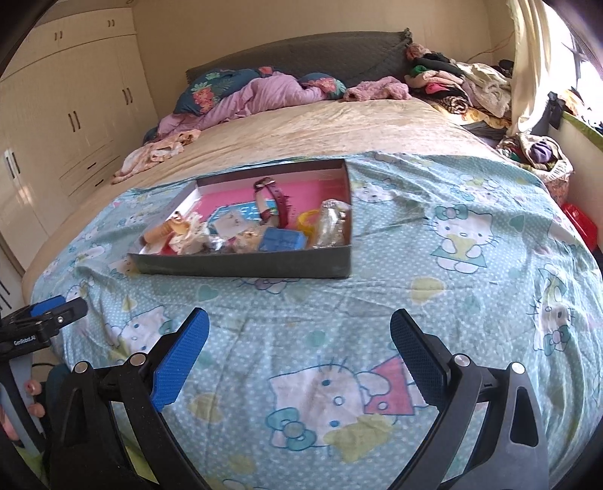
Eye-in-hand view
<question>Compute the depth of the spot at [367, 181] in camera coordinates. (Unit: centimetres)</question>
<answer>Approximately 36.4 centimetres.</answer>
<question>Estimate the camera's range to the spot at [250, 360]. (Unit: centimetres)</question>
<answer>Looks like 18.0 centimetres.</answer>
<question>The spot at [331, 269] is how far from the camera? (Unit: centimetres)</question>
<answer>Approximately 22.2 centimetres.</answer>
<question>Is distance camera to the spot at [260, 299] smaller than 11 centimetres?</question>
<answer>no</answer>
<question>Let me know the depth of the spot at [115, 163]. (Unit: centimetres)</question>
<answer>Close to 175.4 centimetres.</answer>
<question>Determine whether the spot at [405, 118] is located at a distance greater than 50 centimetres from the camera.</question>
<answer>yes</answer>
